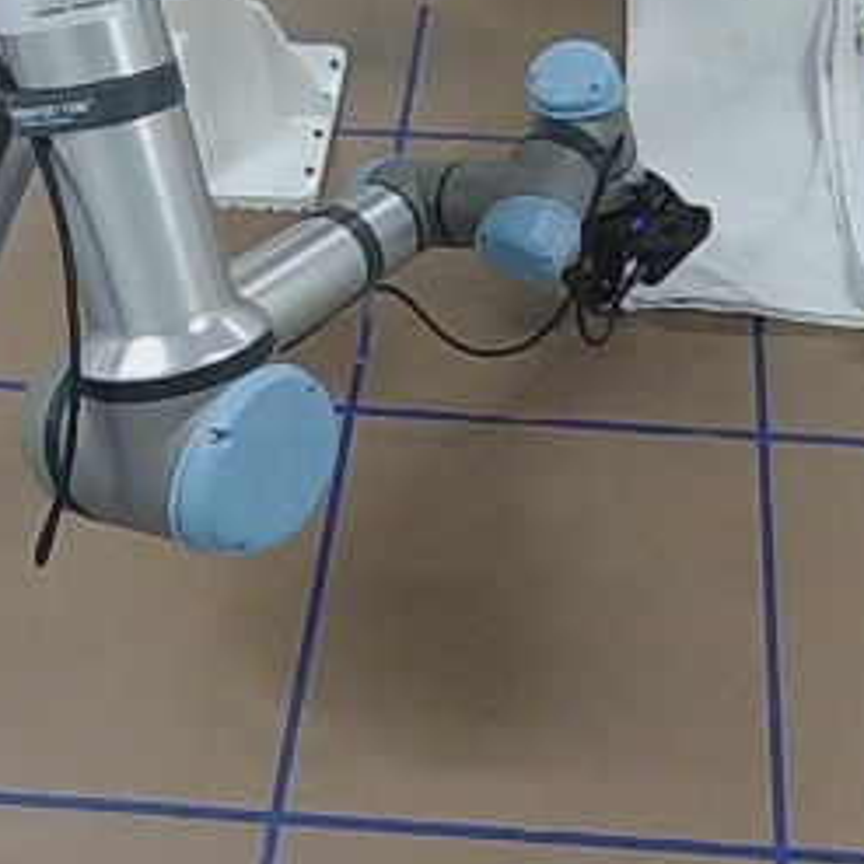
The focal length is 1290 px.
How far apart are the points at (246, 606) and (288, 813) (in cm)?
19.4
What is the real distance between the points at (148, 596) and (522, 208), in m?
0.476
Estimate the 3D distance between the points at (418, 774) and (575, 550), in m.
0.247
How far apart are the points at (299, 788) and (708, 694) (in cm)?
34.6
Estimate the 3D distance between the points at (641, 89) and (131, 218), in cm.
94.0
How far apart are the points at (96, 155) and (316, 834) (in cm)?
57.5
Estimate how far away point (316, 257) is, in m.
0.996
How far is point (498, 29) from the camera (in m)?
1.604
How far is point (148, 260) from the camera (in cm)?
69.8
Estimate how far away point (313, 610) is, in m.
1.132
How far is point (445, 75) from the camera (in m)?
1.552
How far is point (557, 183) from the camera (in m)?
1.029
